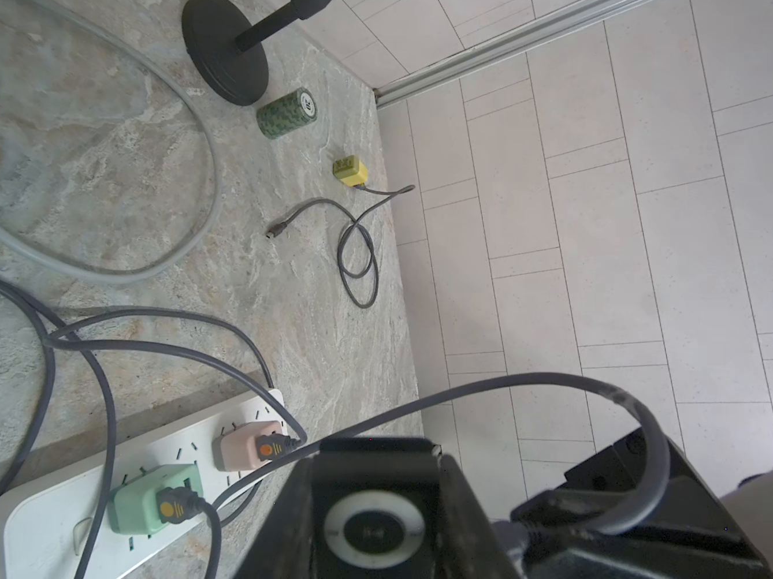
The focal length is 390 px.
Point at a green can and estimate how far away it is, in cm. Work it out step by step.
Location: (290, 111)
Opposite edges: (258, 126), (314, 101)
Apparent size = √((314 - 258)² + (126 - 101)²) = 61 px
True size ≈ 7.5 cm
Distance = focal length × true size / apparent size = 390 × 7.5 / 61 = 48.0 cm
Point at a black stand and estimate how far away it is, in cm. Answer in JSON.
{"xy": [221, 36], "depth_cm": 42.4}
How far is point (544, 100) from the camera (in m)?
0.727
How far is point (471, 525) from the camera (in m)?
0.064
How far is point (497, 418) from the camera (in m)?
0.766
